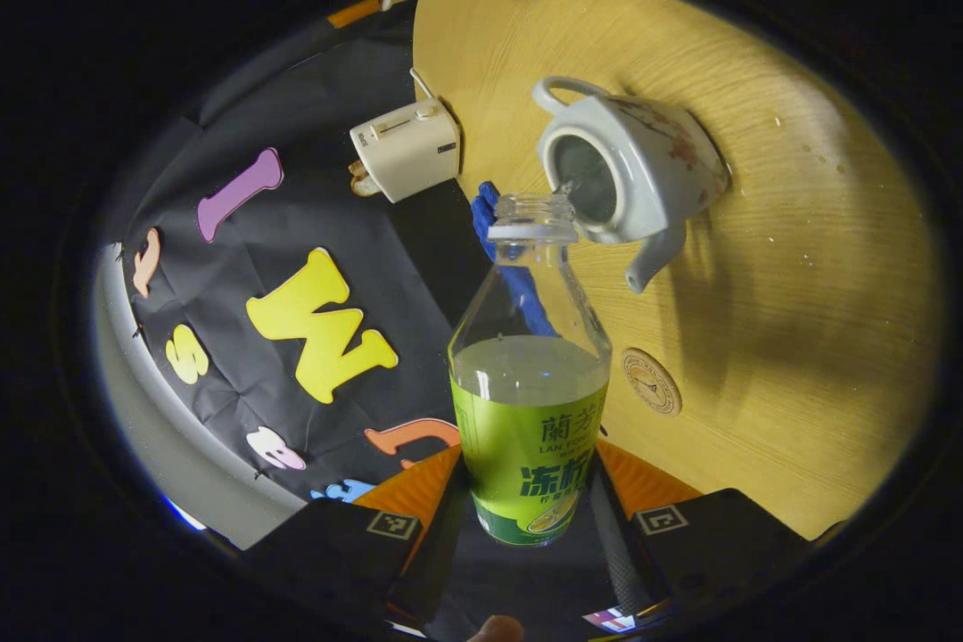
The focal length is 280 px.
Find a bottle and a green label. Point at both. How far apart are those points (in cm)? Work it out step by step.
Bottle: at (529, 349), depth ≈ 8.4 cm
Green label: at (525, 442), depth ≈ 8.6 cm
Offset in the image plane ≈ 3.5 cm
Depth offset = 8.6 - 8.4 = 0.2 cm
Straight-line distance = √(offset in the image plane² + depth offset²) = √(3.5² + 0.2²) = 3.5 cm
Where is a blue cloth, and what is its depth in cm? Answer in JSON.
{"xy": [517, 275], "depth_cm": 8.9}
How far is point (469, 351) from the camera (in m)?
0.089
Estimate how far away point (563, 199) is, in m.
0.087
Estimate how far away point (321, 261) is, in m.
0.501
